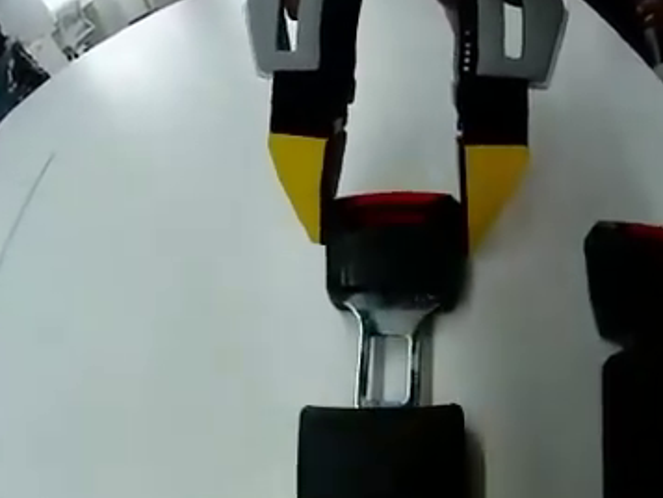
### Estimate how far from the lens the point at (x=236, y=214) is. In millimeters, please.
203 mm

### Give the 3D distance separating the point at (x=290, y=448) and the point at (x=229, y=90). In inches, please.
10.3 in

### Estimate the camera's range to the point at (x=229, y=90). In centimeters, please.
28.6 cm

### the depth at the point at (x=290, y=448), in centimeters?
13.1 cm

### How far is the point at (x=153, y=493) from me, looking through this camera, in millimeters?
134 mm

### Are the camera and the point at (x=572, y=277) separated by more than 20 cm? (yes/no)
no

